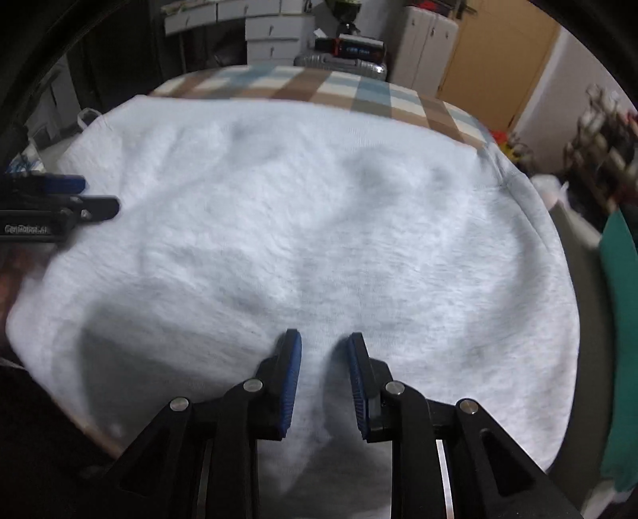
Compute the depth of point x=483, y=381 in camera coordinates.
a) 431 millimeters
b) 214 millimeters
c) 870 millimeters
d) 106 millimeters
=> d
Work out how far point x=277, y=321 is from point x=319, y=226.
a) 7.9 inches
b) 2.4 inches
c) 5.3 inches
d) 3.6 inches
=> b
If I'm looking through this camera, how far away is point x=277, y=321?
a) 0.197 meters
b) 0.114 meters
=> b
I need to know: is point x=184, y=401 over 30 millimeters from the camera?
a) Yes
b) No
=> a
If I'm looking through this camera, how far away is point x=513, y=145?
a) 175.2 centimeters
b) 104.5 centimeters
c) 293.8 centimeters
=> b
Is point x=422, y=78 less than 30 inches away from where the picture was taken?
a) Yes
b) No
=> b
